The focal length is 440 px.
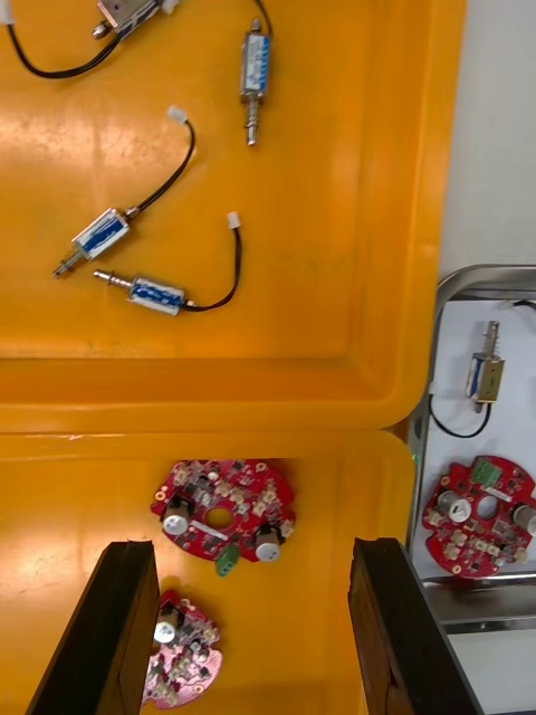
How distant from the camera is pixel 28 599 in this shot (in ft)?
0.991

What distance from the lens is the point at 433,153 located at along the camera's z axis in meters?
0.196

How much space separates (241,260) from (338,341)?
8.0cm

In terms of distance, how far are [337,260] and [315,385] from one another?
8.1 centimetres

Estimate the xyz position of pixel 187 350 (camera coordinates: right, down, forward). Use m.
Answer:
(-0.044, 0.002, 0.272)

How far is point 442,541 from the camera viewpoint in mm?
307

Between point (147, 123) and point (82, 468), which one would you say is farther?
point (82, 468)

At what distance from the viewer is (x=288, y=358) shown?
11.03 inches

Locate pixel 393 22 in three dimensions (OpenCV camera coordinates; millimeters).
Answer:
(69, -164, 219)

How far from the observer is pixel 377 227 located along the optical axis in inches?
9.49

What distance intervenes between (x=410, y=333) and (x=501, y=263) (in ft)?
0.381

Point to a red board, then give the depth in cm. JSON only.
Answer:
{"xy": [222, 514], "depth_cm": 29.5}

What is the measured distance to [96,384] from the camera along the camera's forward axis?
234 millimetres

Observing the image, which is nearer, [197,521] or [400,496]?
[400,496]

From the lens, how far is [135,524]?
0.295 m

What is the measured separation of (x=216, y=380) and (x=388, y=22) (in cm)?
20.9

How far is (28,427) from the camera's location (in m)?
0.208

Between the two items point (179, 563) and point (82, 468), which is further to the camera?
point (179, 563)
